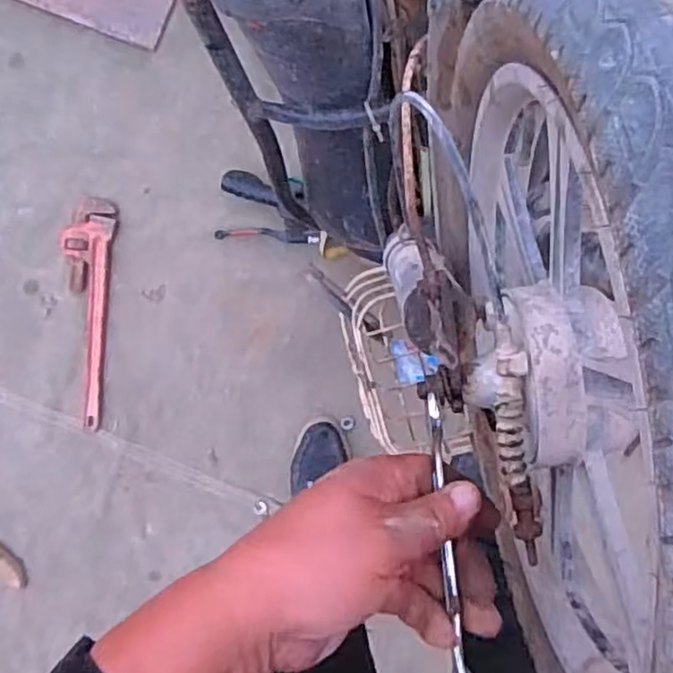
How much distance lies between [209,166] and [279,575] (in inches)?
37.07

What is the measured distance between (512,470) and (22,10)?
117.8 centimetres

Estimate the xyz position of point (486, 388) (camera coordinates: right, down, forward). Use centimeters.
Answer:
(7.8, 2.6, 34.1)

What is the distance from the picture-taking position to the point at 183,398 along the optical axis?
1193mm

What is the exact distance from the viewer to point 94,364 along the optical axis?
1189 millimetres

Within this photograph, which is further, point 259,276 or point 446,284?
point 259,276

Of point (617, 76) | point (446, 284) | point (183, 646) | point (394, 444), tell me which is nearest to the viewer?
point (617, 76)

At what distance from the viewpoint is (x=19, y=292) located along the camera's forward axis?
118.8 cm

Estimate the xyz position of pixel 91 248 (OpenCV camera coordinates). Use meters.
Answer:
(-0.403, -0.151, 1.148)

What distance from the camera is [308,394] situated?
3.859 ft

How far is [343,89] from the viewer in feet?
1.724

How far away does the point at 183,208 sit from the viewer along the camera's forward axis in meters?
1.158

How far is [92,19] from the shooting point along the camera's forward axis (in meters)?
1.120

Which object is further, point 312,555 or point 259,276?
point 259,276

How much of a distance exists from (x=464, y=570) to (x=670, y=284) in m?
0.219

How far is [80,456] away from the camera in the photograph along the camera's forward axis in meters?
1.200

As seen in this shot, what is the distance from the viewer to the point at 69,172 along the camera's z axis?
116.4 cm

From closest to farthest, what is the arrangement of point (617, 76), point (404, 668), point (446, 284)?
point (617, 76), point (446, 284), point (404, 668)

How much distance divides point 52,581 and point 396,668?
59.6 centimetres

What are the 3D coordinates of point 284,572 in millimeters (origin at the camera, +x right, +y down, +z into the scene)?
(-21, 101, 304)

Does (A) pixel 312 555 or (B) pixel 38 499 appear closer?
(A) pixel 312 555

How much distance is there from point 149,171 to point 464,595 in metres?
0.988

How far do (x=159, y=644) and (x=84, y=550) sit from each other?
0.999m
